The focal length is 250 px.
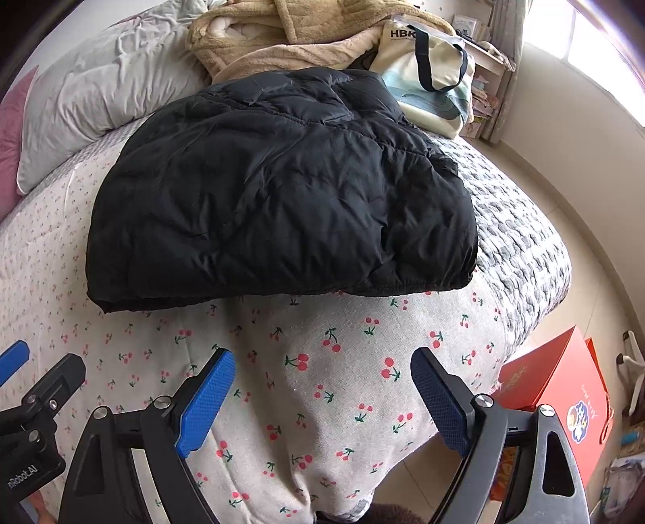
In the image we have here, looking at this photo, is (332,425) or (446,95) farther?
(446,95)

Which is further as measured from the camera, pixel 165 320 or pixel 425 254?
pixel 165 320

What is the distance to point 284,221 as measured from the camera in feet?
0.363

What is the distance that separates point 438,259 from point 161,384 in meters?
0.243

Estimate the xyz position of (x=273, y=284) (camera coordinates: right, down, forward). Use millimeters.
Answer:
(-24, 3, 119)

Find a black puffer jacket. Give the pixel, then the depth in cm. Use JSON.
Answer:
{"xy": [281, 189], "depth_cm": 11.2}

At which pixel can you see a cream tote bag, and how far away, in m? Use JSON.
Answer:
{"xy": [427, 76], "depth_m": 0.371}

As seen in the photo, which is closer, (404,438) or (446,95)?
(404,438)

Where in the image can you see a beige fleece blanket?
(281, 36)

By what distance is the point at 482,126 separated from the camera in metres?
1.362

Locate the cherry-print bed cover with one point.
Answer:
(343,382)

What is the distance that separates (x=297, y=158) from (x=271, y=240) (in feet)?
0.150

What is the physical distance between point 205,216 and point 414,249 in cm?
10.7

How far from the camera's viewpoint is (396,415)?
0.166 meters

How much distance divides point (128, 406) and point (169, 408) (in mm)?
188

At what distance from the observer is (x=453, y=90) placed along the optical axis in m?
0.368

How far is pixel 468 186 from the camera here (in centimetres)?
30.2

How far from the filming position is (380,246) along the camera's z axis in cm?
12.3

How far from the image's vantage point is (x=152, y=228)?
0.352 ft

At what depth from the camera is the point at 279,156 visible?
11.6cm

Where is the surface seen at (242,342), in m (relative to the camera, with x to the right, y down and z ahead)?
(-0.073, 0.057, 0.211)
